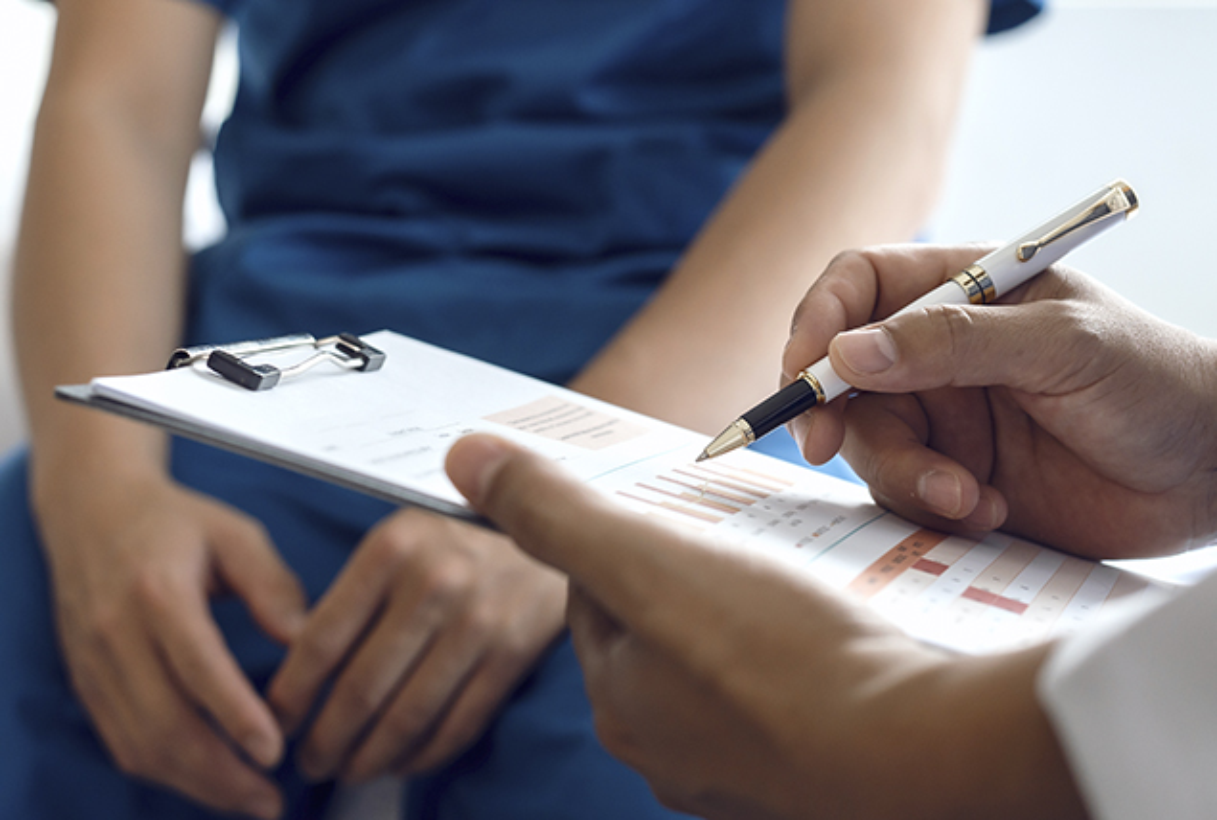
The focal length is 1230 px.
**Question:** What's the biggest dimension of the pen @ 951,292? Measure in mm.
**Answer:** About 144 millimeters

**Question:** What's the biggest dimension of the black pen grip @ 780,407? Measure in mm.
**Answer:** About 20 millimeters

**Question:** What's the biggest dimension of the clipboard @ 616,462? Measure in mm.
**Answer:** About 279 millimeters

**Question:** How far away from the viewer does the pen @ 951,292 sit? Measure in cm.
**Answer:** About 34.9 centimeters

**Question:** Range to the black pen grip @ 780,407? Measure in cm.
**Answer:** About 33.8 centimeters

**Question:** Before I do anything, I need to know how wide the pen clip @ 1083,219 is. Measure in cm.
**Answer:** About 0.4 centimeters

